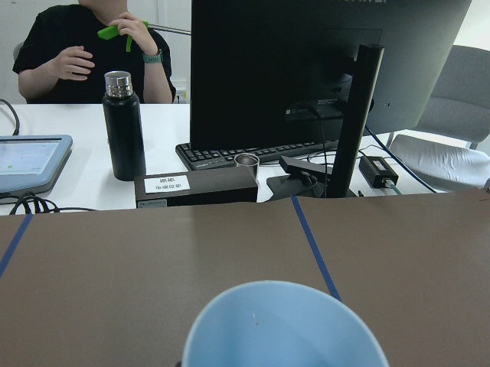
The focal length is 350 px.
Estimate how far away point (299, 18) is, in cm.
54.6
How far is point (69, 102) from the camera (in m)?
1.18
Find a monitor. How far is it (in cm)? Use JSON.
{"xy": [307, 69], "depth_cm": 60.0}
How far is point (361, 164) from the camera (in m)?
0.87
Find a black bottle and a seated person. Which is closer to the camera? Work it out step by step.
Black bottle: at (123, 126), depth ~ 70.4 cm
Seated person: at (91, 53), depth ~ 117.8 cm
Depths: 70.4 < 117.8
Closer to the camera: black bottle
